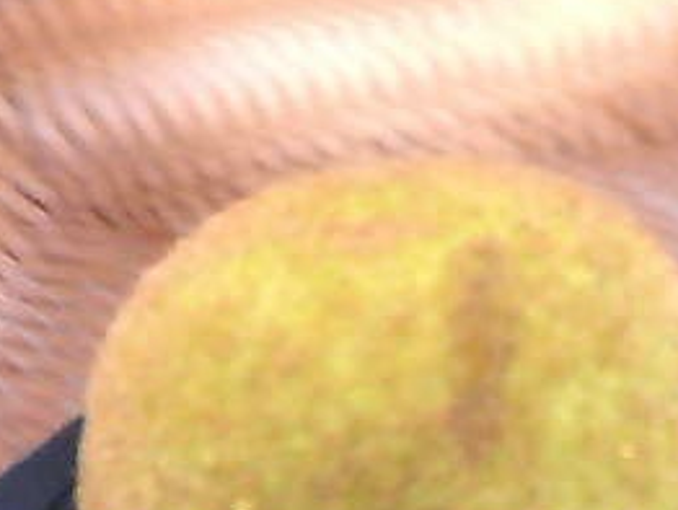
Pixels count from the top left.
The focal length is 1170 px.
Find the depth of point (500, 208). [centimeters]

~9.0 cm

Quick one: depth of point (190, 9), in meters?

~0.202 m

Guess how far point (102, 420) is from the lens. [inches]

~3.7 in

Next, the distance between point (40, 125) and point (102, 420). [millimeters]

~128 mm

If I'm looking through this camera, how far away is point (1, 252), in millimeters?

~216 mm

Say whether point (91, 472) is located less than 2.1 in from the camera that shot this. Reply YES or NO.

NO

